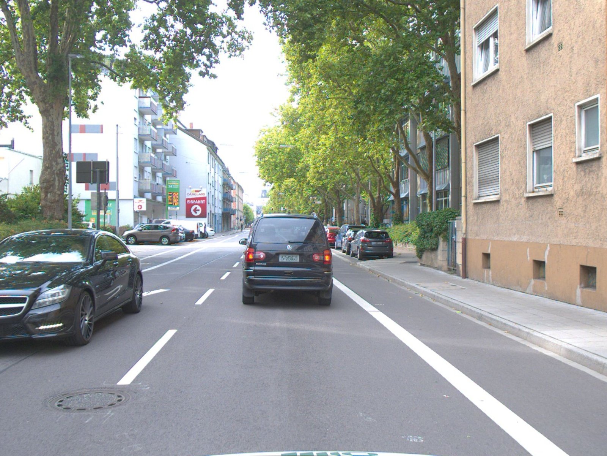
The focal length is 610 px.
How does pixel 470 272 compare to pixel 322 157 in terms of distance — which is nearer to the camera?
pixel 470 272

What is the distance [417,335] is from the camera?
8.63 metres

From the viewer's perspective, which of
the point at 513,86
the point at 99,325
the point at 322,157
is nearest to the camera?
the point at 99,325

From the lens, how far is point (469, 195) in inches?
668

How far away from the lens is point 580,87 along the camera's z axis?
431 inches

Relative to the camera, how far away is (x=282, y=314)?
1039 centimetres

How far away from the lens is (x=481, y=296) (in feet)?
41.2

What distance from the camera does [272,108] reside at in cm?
6696

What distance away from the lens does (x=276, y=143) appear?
65.4 metres

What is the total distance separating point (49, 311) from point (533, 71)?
10.4 metres

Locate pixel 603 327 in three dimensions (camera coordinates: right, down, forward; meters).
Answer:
(4.14, 1.31, 8.52)

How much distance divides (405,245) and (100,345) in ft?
105

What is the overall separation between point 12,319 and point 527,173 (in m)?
10.4

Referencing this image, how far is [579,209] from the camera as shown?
1098cm

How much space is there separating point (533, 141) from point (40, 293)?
10.2 meters

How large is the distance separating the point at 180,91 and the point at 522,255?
29339 mm

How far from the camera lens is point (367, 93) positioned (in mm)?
21848

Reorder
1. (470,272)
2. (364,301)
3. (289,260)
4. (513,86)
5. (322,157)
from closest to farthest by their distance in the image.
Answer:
1. (289,260)
2. (364,301)
3. (513,86)
4. (470,272)
5. (322,157)

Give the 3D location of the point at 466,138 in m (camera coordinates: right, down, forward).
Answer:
(4.53, -2.36, 17.02)

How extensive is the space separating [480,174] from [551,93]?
4480mm

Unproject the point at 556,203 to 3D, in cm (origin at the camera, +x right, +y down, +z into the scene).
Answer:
(488, -44, 1186)

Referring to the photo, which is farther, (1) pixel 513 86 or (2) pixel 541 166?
(1) pixel 513 86
